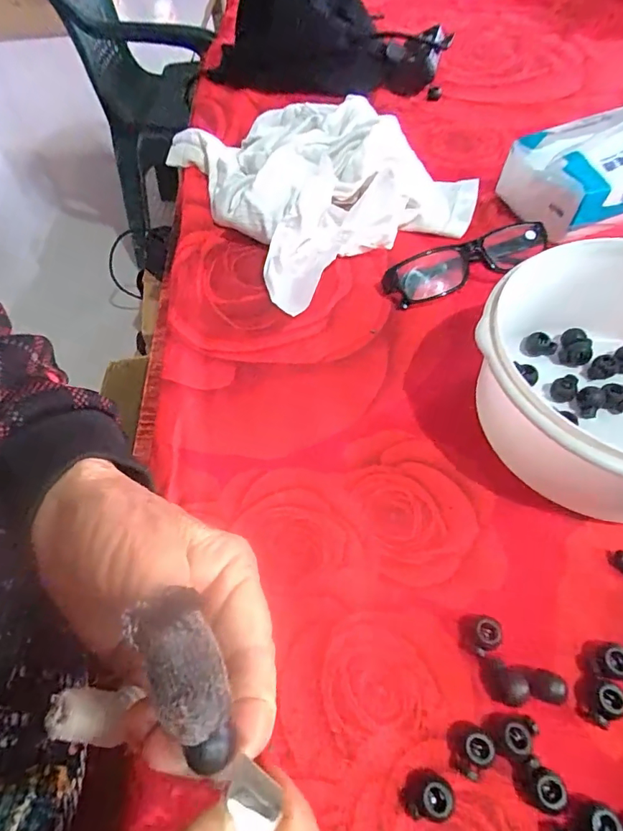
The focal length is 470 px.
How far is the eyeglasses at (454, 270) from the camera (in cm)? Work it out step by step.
Endpoints: (382, 291), (547, 236)
Physical size ≈ 13.7 cm
Size in pixels = sqrt((547 - 382)^2 + (291 - 236)^2) = 174 px
Depth = focal length * physical size / size in pixels = 470 * 13.7 / 174 = 37.0 cm
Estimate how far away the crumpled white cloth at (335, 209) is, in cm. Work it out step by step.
Endpoints: (264, 282), (478, 180)
Physical size ≈ 21.9 cm
Size in pixels = sqrt((478 - 264)^2 + (282 - 180)^2) = 237 px
Depth = focal length * physical size / size in pixels = 470 * 21.9 / 237 = 43.4 cm
